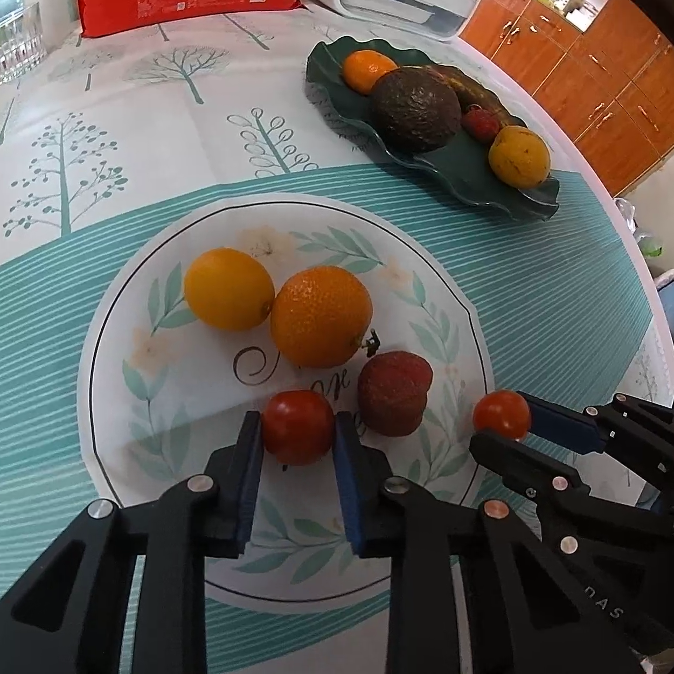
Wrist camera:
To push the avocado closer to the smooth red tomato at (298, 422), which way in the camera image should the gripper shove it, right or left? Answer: left
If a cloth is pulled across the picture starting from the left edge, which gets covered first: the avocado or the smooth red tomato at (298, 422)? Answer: the smooth red tomato
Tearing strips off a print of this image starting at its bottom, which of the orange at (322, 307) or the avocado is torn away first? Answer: the orange
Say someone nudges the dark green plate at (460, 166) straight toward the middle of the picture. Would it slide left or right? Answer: left
